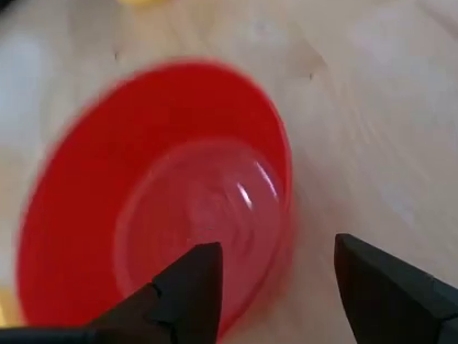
do the fingertips overshoot the red bowl at (189, 104) when the gripper goes 5 inches forward? (Y/N)
Y
if the gripper shifts left, is it moving toward the red bowl at (189, 104)? (Y/N)
Y
